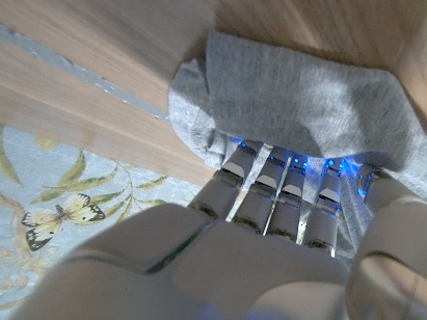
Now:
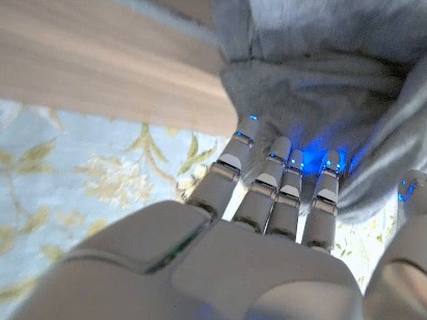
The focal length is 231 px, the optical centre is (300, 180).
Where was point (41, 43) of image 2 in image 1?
out of view
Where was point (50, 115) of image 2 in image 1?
out of view
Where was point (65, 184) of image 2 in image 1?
out of view
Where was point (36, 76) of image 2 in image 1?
out of view
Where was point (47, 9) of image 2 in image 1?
out of view
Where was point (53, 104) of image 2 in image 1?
out of view
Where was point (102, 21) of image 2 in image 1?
out of view
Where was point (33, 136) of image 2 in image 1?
out of view
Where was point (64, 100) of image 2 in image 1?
out of view
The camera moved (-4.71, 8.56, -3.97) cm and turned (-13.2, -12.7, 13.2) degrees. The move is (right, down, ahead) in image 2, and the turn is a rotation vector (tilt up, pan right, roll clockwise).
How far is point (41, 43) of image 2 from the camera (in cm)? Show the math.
Same point in image 1: out of view, so can't triangulate
Depth by eye ≈ 19.5 cm
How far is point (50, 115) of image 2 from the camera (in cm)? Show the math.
Same point in image 1: out of view, so can't triangulate
Depth by eye ≈ 31.4 cm
